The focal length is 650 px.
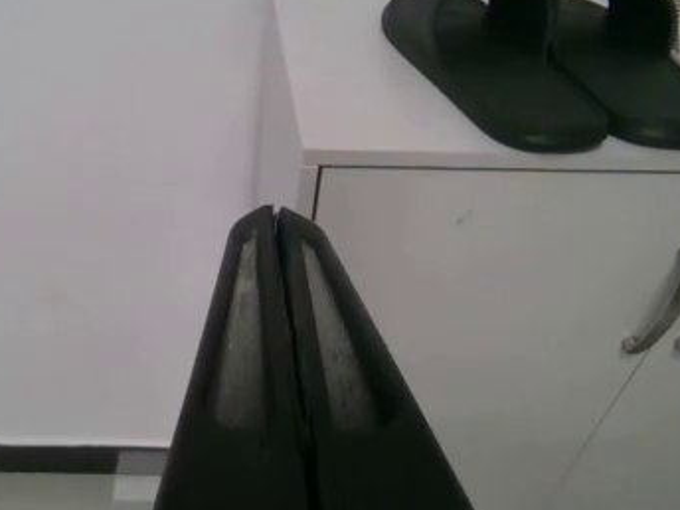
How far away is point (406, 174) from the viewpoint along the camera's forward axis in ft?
1.008

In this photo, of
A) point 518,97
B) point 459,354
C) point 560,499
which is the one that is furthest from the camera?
point 560,499

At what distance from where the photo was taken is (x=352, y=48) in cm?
38.7

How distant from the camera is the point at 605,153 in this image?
32.8cm

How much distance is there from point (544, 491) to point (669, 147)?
31.4 centimetres

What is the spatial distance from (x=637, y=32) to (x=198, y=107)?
0.316 m

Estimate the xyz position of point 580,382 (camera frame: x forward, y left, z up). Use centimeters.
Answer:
(44.2, -15.0, -8.2)

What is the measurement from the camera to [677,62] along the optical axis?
40.1cm

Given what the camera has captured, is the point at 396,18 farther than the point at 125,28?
No

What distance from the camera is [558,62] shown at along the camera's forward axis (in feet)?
1.242

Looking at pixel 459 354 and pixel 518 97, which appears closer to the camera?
pixel 518 97

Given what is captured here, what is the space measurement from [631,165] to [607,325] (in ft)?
0.377

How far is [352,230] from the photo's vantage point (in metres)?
0.322

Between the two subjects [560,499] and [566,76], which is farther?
[560,499]

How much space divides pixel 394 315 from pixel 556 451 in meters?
0.211

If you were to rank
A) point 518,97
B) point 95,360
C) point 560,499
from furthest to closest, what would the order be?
1. point 95,360
2. point 560,499
3. point 518,97

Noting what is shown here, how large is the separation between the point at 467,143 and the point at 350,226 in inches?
2.58

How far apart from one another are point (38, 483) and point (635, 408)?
0.710m

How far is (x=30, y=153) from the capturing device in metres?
0.530

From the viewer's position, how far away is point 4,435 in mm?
760

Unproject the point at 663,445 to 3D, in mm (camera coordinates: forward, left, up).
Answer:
(511, -231, -139)

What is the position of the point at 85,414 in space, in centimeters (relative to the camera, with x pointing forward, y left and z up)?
(75.7, 31.6, -19.9)

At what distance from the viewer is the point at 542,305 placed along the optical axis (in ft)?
1.268
